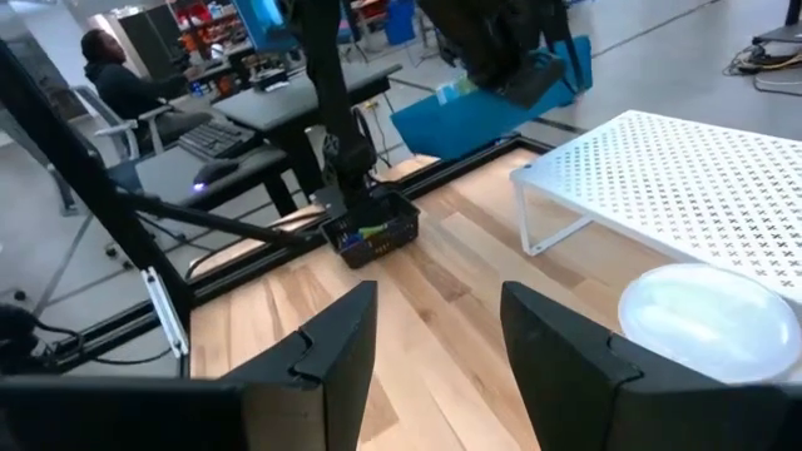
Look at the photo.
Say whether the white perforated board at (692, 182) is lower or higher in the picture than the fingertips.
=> higher
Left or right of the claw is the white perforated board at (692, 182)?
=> right
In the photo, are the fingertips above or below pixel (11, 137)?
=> below
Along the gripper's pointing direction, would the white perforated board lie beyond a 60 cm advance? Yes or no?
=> no
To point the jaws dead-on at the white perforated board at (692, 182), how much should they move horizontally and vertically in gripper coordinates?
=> 28.8 cm to the right / 4.7 cm down
